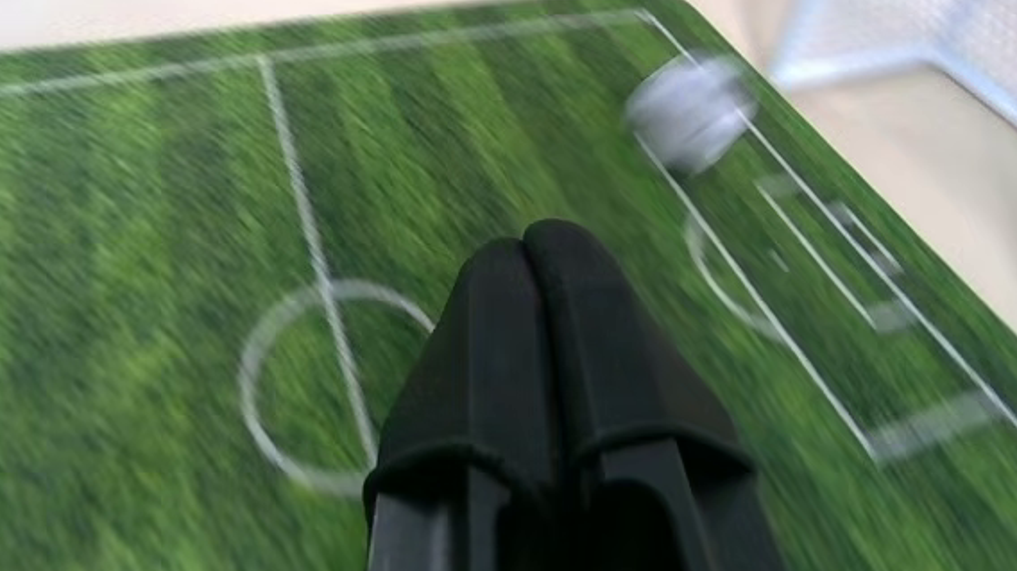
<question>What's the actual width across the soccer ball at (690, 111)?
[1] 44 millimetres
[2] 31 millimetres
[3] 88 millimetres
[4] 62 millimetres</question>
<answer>[2] 31 millimetres</answer>
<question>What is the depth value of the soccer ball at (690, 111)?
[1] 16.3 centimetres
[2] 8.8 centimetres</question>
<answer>[1] 16.3 centimetres</answer>
